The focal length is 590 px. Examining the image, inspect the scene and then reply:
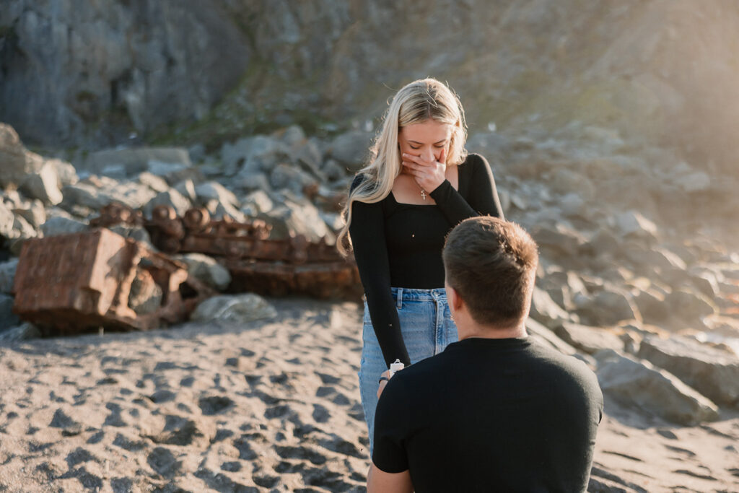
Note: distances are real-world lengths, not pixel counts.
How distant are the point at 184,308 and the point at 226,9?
3115 cm

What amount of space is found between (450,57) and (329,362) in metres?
26.3

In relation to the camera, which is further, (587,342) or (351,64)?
(351,64)

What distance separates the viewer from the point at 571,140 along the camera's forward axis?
22266 millimetres

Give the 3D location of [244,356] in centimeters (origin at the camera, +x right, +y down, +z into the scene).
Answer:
(-115, 102, 548)

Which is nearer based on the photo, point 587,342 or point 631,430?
point 631,430

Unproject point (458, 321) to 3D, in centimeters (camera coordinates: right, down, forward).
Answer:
(26, 22, 174)

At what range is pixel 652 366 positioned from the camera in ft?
19.3

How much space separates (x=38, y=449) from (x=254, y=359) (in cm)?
217

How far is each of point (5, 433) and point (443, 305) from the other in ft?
9.48

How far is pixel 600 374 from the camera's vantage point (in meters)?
5.88

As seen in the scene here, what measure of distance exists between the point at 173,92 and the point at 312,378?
30.7 meters

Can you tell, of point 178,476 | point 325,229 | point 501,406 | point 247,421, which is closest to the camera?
point 501,406

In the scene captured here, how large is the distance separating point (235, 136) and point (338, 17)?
9.67 meters

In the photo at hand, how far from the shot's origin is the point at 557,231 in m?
13.1

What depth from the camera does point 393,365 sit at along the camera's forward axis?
215cm

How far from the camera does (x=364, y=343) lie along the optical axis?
2.45 meters

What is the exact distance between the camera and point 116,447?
3584mm

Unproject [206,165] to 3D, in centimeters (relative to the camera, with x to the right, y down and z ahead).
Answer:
(-527, -261, 1914)

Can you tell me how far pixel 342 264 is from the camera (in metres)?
7.96

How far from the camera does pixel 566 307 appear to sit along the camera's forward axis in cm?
939

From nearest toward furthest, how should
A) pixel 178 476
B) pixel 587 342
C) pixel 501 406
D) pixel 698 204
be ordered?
pixel 501 406 < pixel 178 476 < pixel 587 342 < pixel 698 204

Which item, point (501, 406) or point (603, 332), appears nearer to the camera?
point (501, 406)
